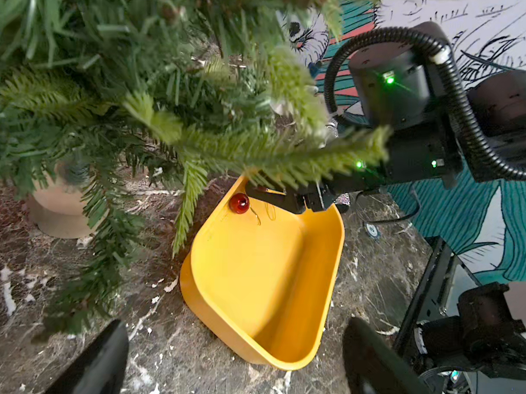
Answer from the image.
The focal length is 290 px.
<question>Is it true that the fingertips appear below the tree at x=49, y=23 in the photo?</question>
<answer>Yes.</answer>
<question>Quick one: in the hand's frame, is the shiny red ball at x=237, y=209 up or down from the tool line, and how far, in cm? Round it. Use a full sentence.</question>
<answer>The up/down move of the end effector in its own frame that lines it up with the shiny red ball at x=237, y=209 is 14cm down.</answer>
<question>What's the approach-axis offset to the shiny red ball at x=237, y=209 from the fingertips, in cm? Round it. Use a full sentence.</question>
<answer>The along-axis distance from the fingertips to the shiny red ball at x=237, y=209 works out to 27cm.</answer>
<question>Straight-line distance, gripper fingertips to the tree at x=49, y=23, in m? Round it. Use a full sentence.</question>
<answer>From the end effector fingertips to the tree at x=49, y=23 it is 0.10m.</answer>
